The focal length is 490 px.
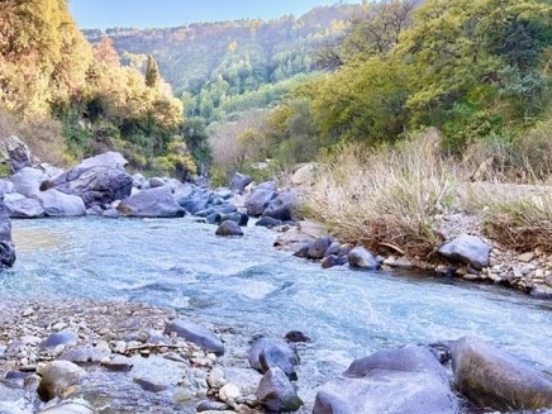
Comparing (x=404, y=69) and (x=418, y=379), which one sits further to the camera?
(x=404, y=69)

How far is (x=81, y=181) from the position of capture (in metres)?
11.9

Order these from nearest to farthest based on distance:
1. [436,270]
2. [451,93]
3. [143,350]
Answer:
[143,350], [436,270], [451,93]

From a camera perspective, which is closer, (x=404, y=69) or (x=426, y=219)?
(x=426, y=219)

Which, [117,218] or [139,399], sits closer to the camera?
[139,399]

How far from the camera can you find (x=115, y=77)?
28471 mm

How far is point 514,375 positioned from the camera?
7.40 ft

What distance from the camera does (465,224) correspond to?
18.9ft

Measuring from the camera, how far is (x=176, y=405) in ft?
7.06

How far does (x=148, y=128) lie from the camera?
30.7m

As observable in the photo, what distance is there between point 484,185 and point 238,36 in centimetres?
7287

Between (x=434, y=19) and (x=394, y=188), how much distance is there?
878 centimetres

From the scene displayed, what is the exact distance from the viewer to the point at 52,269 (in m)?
4.94

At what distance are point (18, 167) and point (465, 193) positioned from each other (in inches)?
549

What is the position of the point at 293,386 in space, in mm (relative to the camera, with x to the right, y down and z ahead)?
(77, 825, 2278)

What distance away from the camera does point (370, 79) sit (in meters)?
14.9

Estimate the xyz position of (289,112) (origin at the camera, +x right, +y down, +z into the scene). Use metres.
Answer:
(0.54, -3.95, 20.25)

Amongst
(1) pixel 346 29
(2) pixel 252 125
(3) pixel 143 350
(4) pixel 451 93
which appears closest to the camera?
(3) pixel 143 350

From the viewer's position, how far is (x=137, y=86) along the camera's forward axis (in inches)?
1197

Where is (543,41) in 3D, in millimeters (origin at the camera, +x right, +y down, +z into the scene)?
(6733, -4186, 12483)

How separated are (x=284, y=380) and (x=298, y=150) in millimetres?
17176

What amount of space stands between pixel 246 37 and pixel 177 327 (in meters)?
74.6

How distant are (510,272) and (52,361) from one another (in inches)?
166
